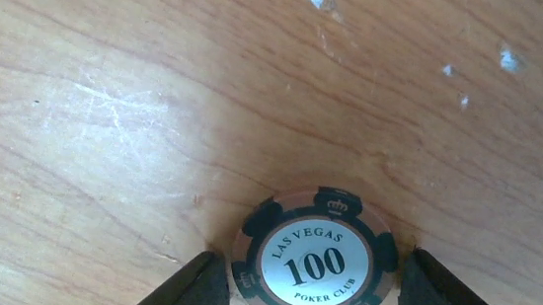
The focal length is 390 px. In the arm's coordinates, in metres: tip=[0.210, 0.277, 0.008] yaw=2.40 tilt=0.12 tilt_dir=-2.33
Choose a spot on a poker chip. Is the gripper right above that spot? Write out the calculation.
Poker chip: at (315, 255)
Spot straight below the gripper: (312, 270)
Error right in the image ~ 0.000 m
Error up in the image ~ 0.008 m
Image right, in the arm's axes = (cos(yaw), sin(yaw)) = (cos(2.40), sin(2.40)) = (-0.737, 0.675)
Image up, in the arm's axes = (-sin(yaw), cos(yaw)) = (-0.675, -0.737)
Move = error right * image right + error up * image up = 0.000 * (-0.737, 0.675) + 0.008 * (-0.675, -0.737) = (-0.005, -0.006) m
Goal = tip + move = (0.210, 0.277) + (-0.005, -0.006) = (0.205, 0.271) m
Distance to move = sqrt((-0.005)**2 + (-0.006)**2) = 0.008 m
Lined up (within 0.02 m)? 0.008 < 0.02, so yes
